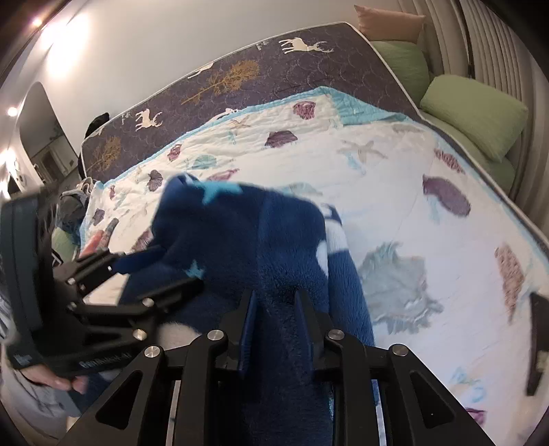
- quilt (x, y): (395, 178)
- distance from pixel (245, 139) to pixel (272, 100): 9.6 in
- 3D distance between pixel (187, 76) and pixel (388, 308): 54.0 in
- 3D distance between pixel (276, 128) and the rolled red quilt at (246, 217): No rolled red quilt in this image
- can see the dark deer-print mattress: Yes
